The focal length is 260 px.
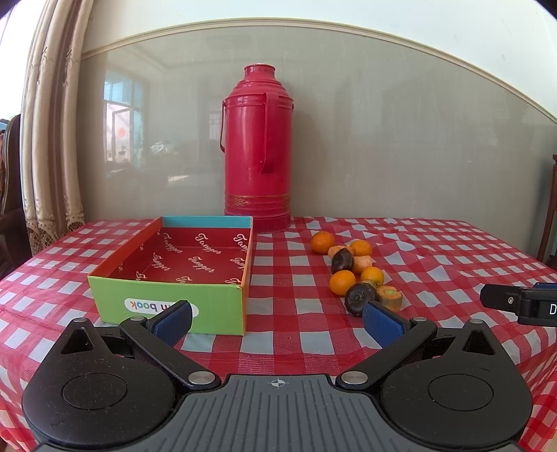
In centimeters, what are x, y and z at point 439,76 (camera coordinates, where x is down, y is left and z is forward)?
(-50.3, -49.4, 56.6)

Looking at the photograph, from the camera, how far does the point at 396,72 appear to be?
567 mm

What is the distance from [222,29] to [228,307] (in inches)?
27.27

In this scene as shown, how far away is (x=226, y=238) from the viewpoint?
44.4 centimetres

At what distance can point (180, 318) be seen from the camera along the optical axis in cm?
11.6

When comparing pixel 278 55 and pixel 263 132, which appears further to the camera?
pixel 278 55

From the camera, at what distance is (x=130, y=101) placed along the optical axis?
0.56m

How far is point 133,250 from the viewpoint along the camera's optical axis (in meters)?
0.32

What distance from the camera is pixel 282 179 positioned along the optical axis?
1.725 ft

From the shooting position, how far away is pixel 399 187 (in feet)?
2.21

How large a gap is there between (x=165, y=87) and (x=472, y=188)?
38.77 inches

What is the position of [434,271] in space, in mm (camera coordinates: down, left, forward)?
(49, -252, 365)

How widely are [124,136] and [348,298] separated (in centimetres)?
69.2

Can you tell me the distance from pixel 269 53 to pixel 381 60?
0.31m

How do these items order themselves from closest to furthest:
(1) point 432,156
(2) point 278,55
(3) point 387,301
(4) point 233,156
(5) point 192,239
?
(3) point 387,301 < (5) point 192,239 < (4) point 233,156 < (2) point 278,55 < (1) point 432,156

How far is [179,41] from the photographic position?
51.4 centimetres

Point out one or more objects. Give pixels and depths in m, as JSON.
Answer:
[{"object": "glossy wall", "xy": [348, 139], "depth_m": 0.630}, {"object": "flask", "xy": [258, 146], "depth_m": 0.476}]

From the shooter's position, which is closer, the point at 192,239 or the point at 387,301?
the point at 387,301
